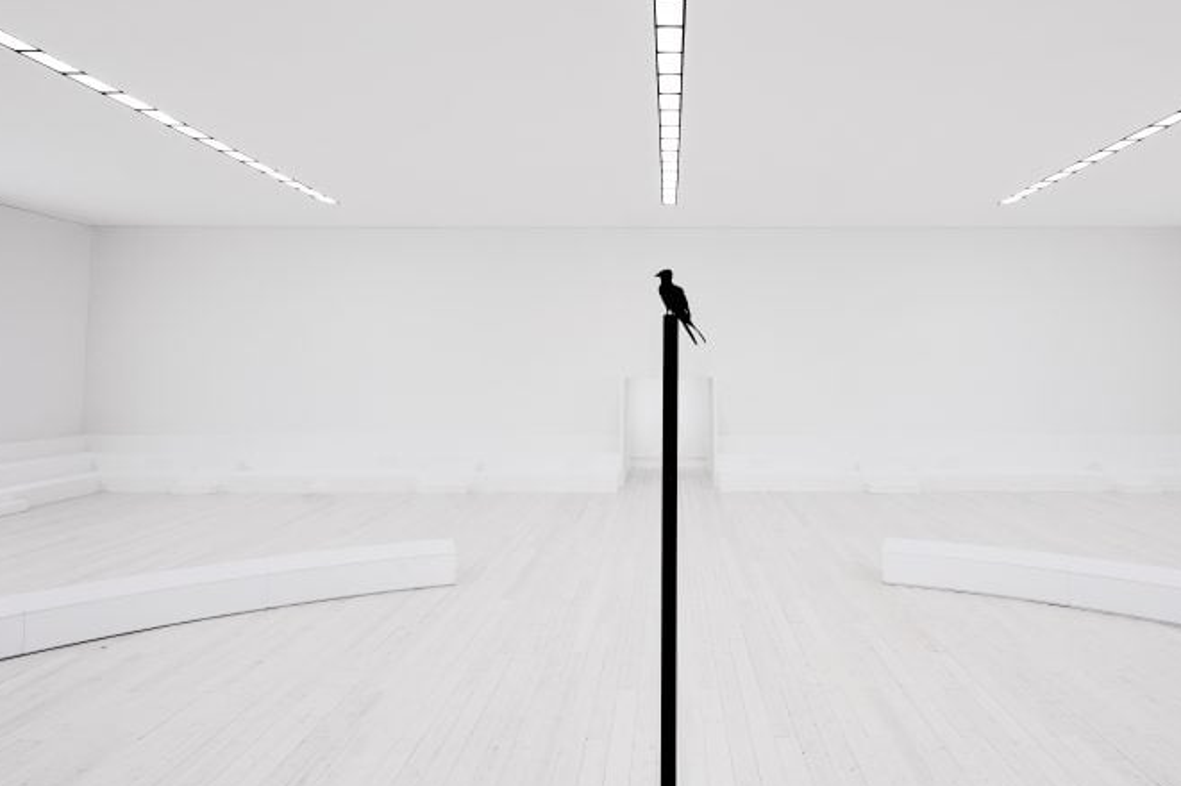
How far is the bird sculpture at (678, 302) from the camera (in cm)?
140.8
